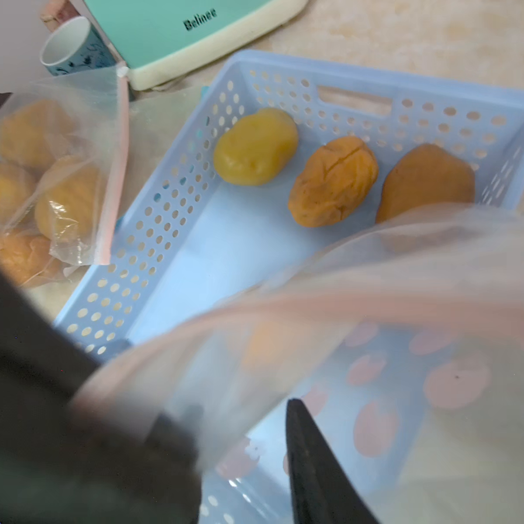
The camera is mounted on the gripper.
### tcp to the yellow potato @ (253, 151) along the approach axis, how far
A: 47 cm
B: 23 cm
C: 12 cm
B: 23 cm

### Exercise: find the lateral displacement from the fingertips to the pale blue perforated basket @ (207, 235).
A: 4 cm left
B: 4 cm right
A: 4 cm left

### How much higher or lower than the tool line is the yellow potato @ (253, 151), as seen by the wrist camera?
A: 4 cm down
B: 4 cm up
B: 4 cm up

### Along the tool's pointing axis, how far past the tip is the pale blue perforated basket?
A: 34 cm
B: 24 cm
B: 24 cm

### How far laterally do the gripper fingers have to travel to be aligned with the bag @ (61, 204)?
A: 17 cm left
B: 17 cm right
A: 17 cm left

### Along the gripper's forward direction, how far do the fingertips have left to the bag @ (61, 204)?
A: 4 cm
B: 40 cm
C: 9 cm
D: 19 cm
D: 19 cm

